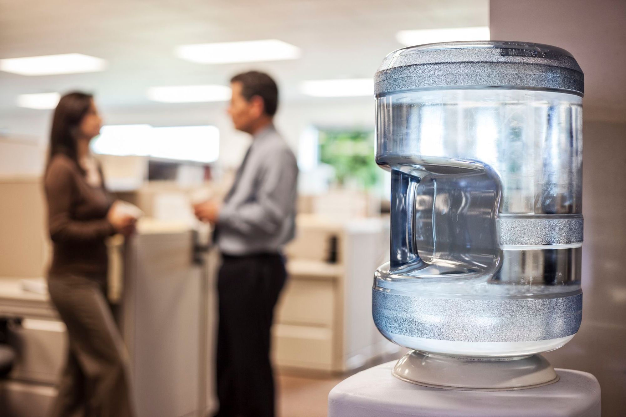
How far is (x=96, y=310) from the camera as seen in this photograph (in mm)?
2102

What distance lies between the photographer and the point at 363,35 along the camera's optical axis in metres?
5.81

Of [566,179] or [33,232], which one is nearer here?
[566,179]

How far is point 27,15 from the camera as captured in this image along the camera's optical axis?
17.4ft

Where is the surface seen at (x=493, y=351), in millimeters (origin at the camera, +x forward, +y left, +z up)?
(679, -200, -159)

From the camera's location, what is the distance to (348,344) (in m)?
3.98

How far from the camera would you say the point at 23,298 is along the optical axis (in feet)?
8.05

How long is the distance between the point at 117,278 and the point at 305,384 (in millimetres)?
1406

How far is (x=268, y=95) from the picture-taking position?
231 cm

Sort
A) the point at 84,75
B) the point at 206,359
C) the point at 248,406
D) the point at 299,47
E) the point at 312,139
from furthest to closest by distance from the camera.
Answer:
1. the point at 312,139
2. the point at 84,75
3. the point at 299,47
4. the point at 206,359
5. the point at 248,406

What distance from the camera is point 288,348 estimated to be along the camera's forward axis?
4.03 m

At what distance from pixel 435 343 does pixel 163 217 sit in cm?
298

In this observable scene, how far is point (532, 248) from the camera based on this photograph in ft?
2.26

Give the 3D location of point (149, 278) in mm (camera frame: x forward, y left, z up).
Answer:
(2475, 661, -283)

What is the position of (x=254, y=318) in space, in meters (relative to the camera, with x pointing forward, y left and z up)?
(2.19, 0.21, -0.39)

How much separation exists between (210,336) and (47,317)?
2.40 feet

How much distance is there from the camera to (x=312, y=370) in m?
3.94

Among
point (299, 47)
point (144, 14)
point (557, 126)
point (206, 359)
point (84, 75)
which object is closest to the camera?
point (557, 126)

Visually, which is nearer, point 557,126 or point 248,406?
point 557,126

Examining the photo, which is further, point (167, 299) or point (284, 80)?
point (284, 80)

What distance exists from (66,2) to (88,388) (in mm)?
3748

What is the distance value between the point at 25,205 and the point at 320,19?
3170mm

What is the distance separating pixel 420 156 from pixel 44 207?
2663mm
